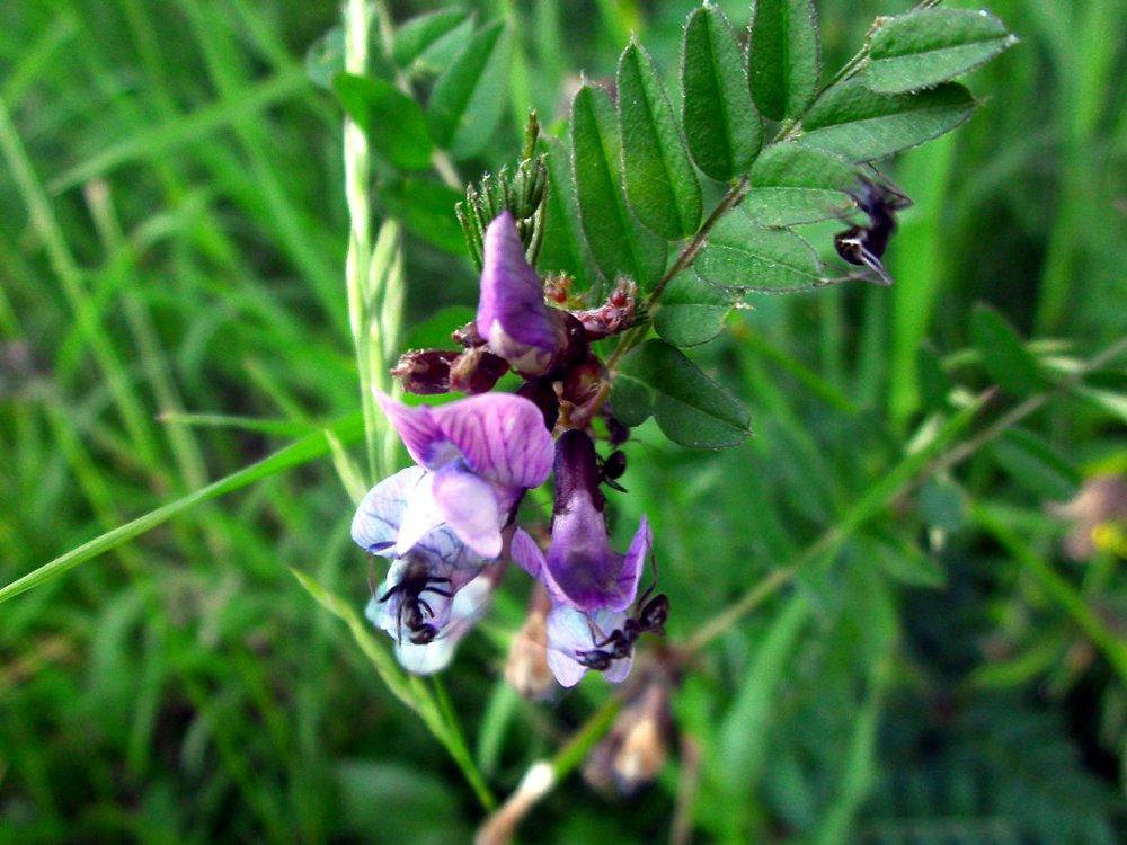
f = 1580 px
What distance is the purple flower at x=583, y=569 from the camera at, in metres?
It's about 0.090 metres away.
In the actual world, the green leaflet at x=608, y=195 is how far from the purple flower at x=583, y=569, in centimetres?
I'd say 2.6 centimetres.
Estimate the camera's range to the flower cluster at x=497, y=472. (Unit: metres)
0.088 metres or so.
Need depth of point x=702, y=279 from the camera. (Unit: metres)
Estimated at 0.097 metres.
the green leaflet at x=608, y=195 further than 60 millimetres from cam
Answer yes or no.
yes
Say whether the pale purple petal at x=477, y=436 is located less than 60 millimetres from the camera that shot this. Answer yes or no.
no
